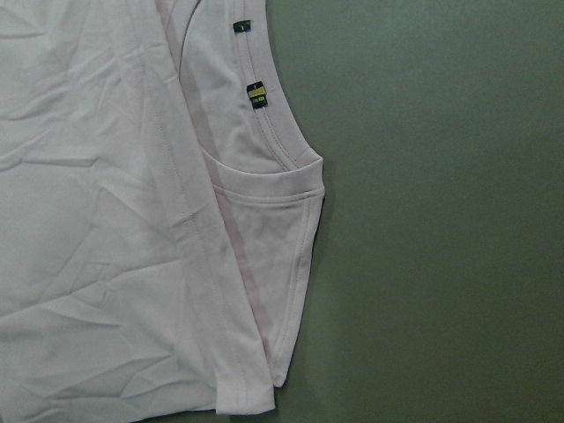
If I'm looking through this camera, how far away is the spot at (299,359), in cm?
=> Roughly 27.5 cm from the viewpoint.
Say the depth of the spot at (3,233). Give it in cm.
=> Somewhere near 33.7 cm.
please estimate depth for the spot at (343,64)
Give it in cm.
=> That's 26.7 cm.
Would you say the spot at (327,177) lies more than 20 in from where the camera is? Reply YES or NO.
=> NO
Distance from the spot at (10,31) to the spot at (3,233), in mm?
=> ~168 mm
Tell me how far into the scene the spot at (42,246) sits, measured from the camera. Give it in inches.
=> 12.9 in from the camera.
